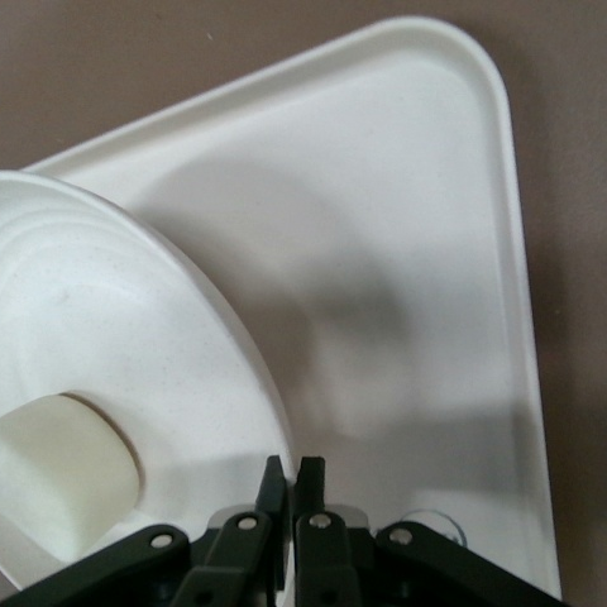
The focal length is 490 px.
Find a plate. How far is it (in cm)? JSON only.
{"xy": [73, 329], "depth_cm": 19.7}
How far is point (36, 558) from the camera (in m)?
0.21
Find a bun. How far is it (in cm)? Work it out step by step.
Location: (53, 472)
Edges: (3, 415), (111, 526)
Span in pixels = √((111 - 3)² + (526 - 415)²) = 155 px
Physical span ≈ 6.2 cm
Distance = focal length × physical span / span in pixels = 490 × 6.2 / 155 = 19.6 cm
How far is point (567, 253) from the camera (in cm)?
13.9
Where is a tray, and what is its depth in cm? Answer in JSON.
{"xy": [426, 253], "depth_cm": 15.3}
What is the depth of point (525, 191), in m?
0.14
